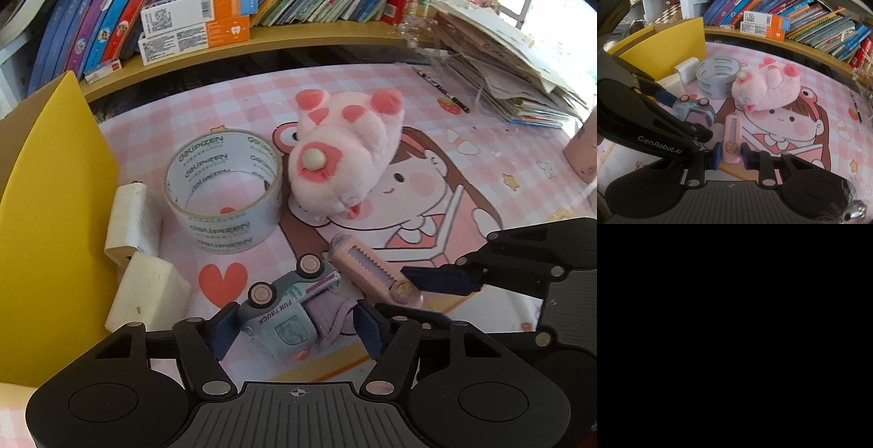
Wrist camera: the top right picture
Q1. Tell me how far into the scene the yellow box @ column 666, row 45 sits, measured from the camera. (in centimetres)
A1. Approx. 19.9cm

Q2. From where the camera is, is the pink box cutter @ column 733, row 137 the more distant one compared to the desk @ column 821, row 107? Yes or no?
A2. No

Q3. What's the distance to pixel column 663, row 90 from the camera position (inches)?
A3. Approx. 6.2in

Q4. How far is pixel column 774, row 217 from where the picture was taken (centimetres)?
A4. Approx. 3.5cm

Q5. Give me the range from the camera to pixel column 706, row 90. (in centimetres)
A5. Approx. 21.5cm

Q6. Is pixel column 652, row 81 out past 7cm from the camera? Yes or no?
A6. Yes

